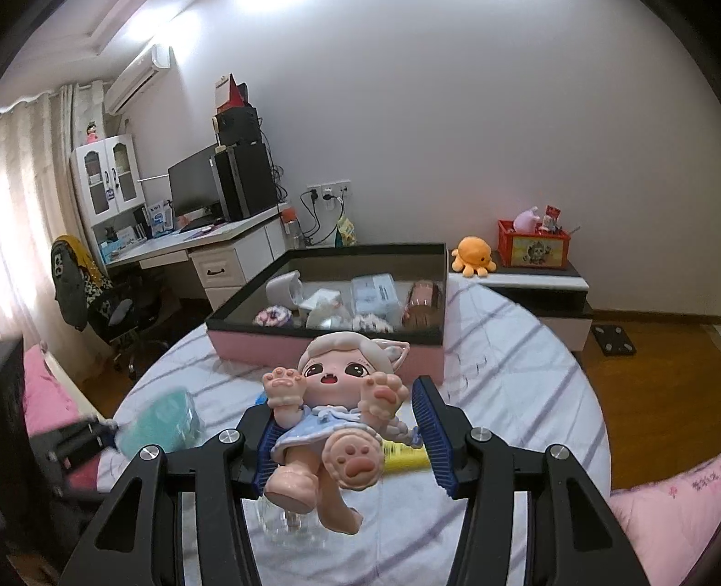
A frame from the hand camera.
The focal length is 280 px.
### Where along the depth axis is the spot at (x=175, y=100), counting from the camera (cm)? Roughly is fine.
Roughly 132 cm from the viewpoint.

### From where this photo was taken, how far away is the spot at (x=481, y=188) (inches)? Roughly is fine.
Roughly 47 in from the viewpoint.

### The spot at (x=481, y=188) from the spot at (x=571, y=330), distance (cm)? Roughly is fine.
It's about 76 cm.

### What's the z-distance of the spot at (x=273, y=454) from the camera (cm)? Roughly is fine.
Roughly 7 cm from the viewpoint.

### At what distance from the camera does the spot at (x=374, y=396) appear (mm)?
Roughly 88 mm.

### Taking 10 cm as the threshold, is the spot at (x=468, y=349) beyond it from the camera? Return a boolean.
True

